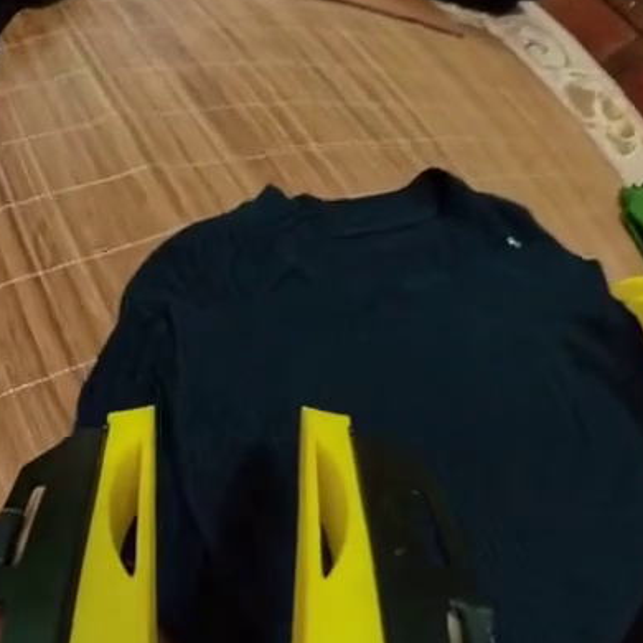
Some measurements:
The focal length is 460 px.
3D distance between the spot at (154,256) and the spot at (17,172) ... 10.5 cm
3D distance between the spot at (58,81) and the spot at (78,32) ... 7.7 cm
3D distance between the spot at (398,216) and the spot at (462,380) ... 13.3 cm
